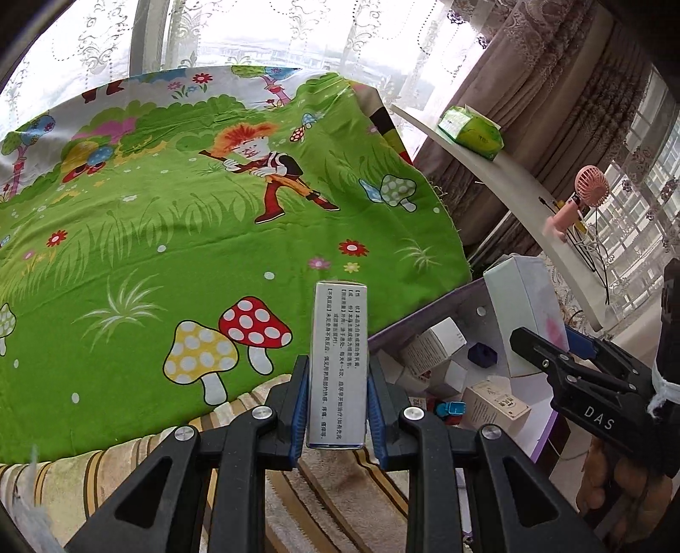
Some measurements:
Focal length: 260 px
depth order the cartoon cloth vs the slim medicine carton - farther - The cartoon cloth
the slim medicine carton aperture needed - 2.4 cm
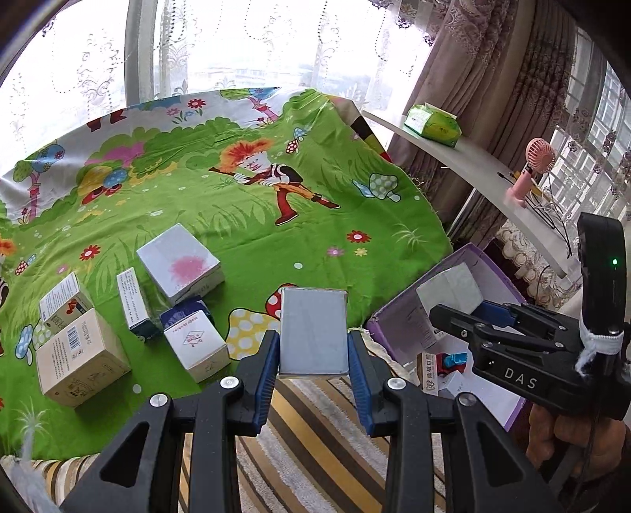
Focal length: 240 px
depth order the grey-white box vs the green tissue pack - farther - The green tissue pack
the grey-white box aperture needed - 3.1 cm
